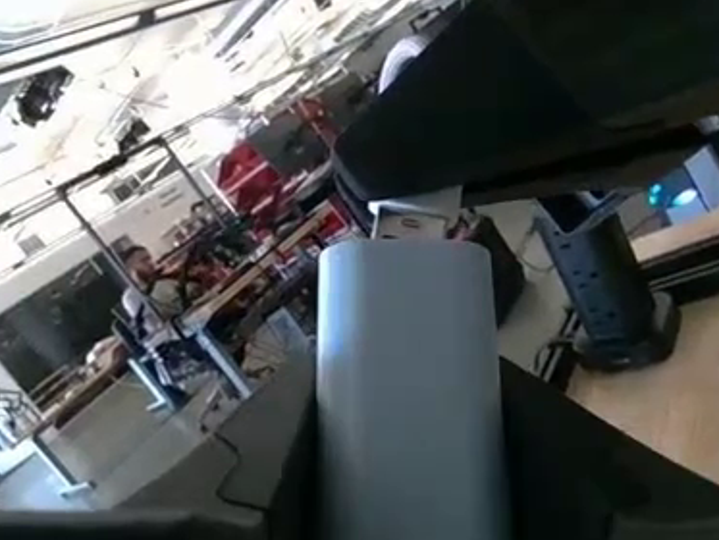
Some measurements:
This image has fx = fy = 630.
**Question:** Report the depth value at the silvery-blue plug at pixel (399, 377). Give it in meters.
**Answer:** Looks like 0.084 m.

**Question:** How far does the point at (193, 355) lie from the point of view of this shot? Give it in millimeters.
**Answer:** I'd say 3725 mm.

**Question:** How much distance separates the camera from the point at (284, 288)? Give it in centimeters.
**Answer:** It's 375.8 cm away.

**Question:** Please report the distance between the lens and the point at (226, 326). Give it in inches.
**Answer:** 143.7 in.

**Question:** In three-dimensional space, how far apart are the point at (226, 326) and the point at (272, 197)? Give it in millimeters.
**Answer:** roughly 1069 mm

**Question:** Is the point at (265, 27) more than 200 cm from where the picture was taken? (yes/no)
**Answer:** yes

